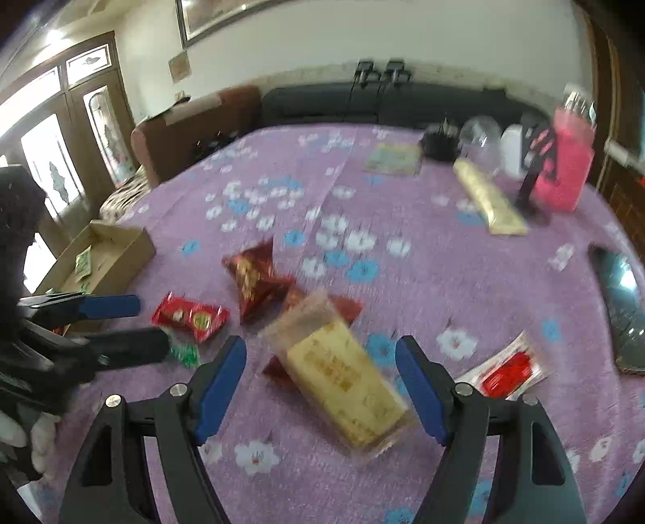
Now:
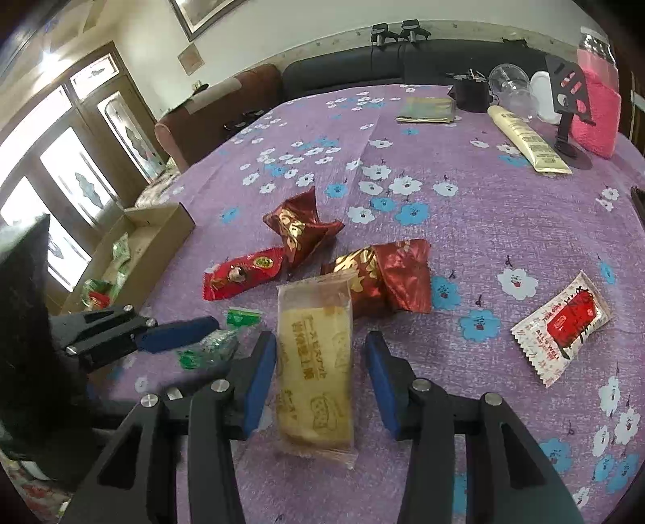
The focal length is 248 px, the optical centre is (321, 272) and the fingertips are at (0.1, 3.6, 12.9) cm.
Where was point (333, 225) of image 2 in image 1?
[285, 281]
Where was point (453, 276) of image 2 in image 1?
[395, 335]
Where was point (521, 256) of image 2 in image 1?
[464, 316]
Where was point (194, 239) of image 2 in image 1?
[153, 268]
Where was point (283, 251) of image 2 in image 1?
[236, 300]
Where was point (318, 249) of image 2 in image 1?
[269, 300]
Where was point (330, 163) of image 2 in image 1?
[291, 209]
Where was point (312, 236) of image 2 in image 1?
[264, 290]
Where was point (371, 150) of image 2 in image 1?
[333, 199]
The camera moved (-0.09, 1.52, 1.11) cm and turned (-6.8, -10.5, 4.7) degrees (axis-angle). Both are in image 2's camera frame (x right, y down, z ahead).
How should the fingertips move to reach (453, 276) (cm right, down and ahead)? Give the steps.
Same point in image 1: (395, 335)
Lens distortion: too large to triangulate
Estimated depth ≈ 12.8 cm
Right of the camera ≈ 7.6 cm
Down from the camera ≈ 0.2 cm
Offset = (right, down, depth) - fingertips = (7.6, 0.2, 12.8) - (0.1, 3.6, 12.9) = (7.5, -3.4, -0.1) cm
Between the fingers? no
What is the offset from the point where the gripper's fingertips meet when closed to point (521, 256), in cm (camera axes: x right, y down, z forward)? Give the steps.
Same point in image 1: (464, 316)
Lens distortion: too large to triangulate
Estimated depth ≈ 11.6 cm
Right of the camera ≈ 12.3 cm
Down from the camera ≈ -1.0 cm
Offset = (right, down, depth) - fingertips = (12.3, -1.0, 11.6) - (0.1, 3.6, 12.9) = (12.2, -4.6, -1.3) cm
Between the fingers? no
